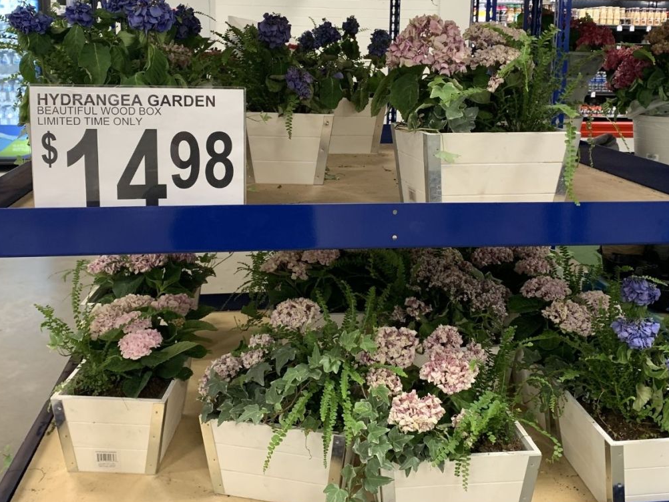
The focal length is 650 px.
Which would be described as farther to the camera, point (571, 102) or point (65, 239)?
point (571, 102)

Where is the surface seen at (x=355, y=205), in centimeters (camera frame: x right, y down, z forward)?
(3, -6, 93)

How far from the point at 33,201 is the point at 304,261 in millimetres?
690

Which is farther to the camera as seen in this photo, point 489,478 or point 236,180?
point 489,478

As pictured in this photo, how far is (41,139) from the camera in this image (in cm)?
89

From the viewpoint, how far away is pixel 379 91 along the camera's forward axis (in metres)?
1.06

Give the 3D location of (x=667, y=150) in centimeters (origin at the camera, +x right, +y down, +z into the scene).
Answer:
(80, -24, 157)

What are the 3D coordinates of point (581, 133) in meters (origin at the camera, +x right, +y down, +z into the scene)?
(0.51, -0.24, 1.35)

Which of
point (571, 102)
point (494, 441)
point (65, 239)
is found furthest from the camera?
point (571, 102)

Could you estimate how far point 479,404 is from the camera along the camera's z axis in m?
1.12

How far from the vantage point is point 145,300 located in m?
1.51

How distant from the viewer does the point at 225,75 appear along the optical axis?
4.28ft

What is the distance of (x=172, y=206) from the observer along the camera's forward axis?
35.7 inches

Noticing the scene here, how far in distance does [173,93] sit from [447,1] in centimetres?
626

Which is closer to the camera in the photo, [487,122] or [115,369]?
[487,122]

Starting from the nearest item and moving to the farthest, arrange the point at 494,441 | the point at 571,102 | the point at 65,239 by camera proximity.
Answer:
the point at 65,239
the point at 494,441
the point at 571,102

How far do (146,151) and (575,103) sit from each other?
0.88m

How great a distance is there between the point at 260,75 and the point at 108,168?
0.47m

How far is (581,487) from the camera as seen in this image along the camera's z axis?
1252 mm

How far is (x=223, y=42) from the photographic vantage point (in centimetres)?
142

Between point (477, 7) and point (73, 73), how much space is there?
1.74 m

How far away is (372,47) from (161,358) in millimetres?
907

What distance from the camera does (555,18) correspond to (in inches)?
70.3
